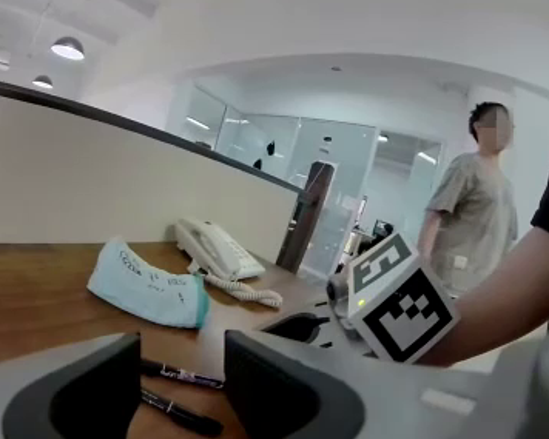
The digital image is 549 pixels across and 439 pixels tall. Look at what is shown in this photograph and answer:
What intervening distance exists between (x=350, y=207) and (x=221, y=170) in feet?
10.83

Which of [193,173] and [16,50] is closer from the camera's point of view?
[193,173]

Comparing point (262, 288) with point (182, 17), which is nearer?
point (262, 288)

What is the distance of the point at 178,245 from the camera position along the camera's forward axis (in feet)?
1.82

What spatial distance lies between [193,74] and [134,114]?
1.36 meters

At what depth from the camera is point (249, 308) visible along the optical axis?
41.4 centimetres

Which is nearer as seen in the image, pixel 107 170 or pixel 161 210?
pixel 107 170

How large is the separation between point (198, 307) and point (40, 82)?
5.78 m

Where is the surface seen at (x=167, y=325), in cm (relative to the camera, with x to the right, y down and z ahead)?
(-13.4, 14.5, 26.9)

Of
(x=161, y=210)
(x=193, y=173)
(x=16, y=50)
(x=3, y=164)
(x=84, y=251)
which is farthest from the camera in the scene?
(x=16, y=50)

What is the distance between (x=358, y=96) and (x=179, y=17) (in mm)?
2948

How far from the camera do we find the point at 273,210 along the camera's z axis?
3.545 feet

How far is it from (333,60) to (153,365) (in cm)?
237.6

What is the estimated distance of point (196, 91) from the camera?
11.643ft

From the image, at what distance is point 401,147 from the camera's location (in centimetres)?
370.0

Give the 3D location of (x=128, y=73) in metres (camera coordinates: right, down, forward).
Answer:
(-2.379, -2.700, 3.168)

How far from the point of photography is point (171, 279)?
33.7 cm

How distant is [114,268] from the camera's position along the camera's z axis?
252mm

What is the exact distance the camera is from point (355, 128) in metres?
3.69

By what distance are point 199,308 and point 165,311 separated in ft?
0.16

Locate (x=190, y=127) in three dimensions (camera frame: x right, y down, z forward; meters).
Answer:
(-1.352, -1.612, 3.638)

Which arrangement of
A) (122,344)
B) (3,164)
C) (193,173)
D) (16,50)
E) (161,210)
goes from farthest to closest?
(16,50) → (193,173) → (161,210) → (3,164) → (122,344)

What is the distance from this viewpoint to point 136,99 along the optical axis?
3.19 m
